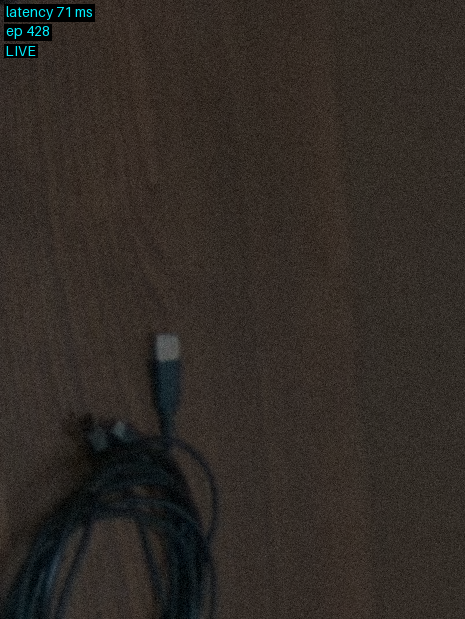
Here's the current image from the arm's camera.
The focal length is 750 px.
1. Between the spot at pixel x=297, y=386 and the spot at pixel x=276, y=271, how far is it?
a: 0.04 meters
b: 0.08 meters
b
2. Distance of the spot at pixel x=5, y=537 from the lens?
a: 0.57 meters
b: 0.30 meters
b
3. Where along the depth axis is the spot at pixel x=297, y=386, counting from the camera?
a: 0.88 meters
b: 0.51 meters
b
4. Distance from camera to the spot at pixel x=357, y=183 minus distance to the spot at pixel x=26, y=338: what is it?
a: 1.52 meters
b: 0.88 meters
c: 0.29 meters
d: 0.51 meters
c
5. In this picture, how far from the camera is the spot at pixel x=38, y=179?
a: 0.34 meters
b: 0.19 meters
a
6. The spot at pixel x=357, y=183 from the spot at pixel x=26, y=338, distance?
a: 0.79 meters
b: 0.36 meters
b
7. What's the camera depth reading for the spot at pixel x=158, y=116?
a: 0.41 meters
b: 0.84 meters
a
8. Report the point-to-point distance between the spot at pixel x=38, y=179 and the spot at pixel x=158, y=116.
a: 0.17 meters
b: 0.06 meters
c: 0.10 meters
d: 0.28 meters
c
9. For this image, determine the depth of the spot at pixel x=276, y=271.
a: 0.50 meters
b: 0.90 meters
a
